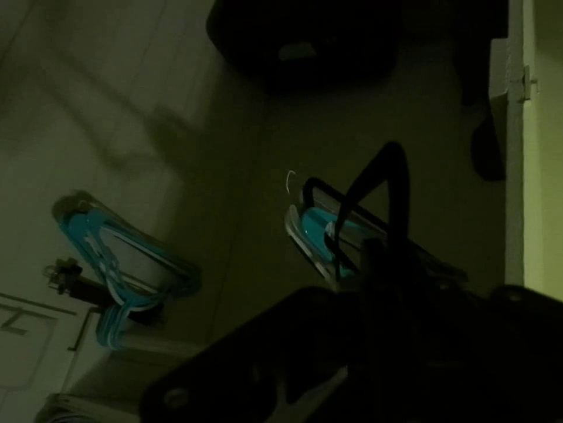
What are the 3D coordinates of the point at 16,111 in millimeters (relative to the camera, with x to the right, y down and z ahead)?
(-502, -190, 858)

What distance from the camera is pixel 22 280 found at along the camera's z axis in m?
0.85

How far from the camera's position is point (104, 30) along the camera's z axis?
1.02 meters

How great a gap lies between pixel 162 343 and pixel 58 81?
57.6 centimetres

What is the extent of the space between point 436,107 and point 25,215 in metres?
1.02

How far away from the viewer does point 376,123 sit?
4.140 feet

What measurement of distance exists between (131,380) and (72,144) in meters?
0.55

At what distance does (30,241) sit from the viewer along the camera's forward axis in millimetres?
867

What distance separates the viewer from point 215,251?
129.0cm

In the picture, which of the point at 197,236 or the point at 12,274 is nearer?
the point at 12,274

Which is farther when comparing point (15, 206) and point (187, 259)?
point (187, 259)

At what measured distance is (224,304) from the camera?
1.29m

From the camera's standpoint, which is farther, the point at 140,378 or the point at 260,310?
the point at 260,310

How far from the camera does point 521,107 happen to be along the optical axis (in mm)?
454

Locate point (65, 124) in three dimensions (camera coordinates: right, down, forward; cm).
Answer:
(-44.9, -18.2, 93.4)

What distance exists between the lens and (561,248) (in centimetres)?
71.6

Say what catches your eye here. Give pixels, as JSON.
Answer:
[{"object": "hanger", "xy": [317, 225]}]

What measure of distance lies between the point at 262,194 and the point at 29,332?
2.406 feet
